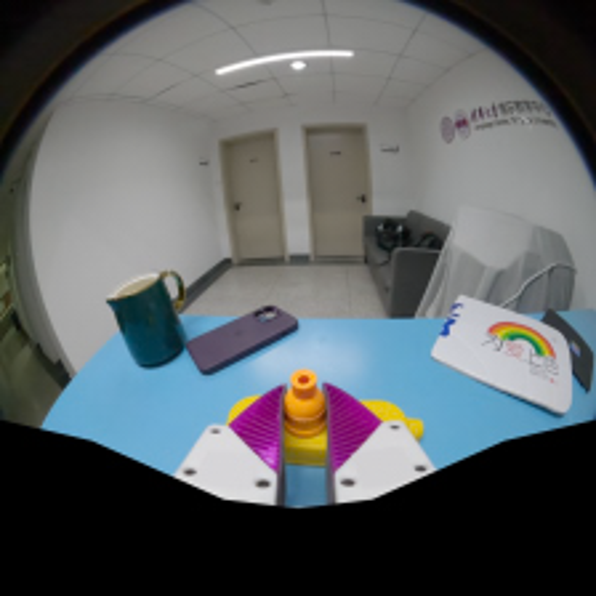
What's the camera-distance offset of the surface at (376, 222) beyond the surface at (168, 400) (feet)?
9
depth from camera for the surface at (163, 248)
Use feet.
7
Is the surface at (379, 208) further away from the camera than the surface at (437, 373)?
Yes.
what depth is the surface at (171, 235) at
Use feet.
8
Less than 6.8 feet between the lens and the surface at (256, 190)?
No.
What distance separates the surface at (437, 373) from the surface at (376, 222) (feet)?
10
